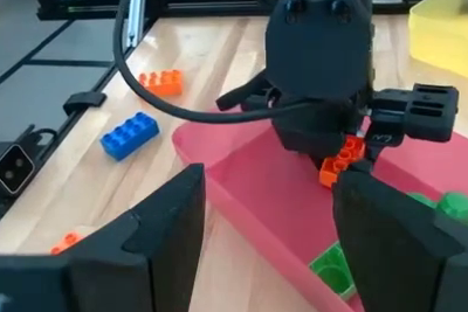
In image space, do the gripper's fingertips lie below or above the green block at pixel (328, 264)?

above

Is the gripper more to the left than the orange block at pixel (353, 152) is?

yes

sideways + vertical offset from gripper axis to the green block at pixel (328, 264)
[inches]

right by 2.5 inches; down by 5.9 inches

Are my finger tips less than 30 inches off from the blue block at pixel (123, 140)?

yes

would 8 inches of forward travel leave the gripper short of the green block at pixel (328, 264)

no

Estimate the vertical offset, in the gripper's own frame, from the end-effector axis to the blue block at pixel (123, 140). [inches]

down by 5.2 inches

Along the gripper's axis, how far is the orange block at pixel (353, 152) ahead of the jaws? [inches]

around 8.4 inches

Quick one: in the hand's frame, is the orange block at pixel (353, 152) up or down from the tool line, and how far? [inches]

down by 3.9 inches

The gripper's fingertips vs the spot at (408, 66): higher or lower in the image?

lower

